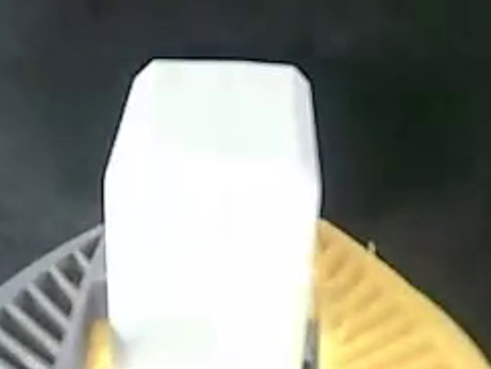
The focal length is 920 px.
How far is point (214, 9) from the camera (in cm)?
11.5
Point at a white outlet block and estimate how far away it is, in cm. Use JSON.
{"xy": [214, 169], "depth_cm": 9.5}
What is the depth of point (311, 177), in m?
0.097
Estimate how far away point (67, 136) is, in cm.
12.2
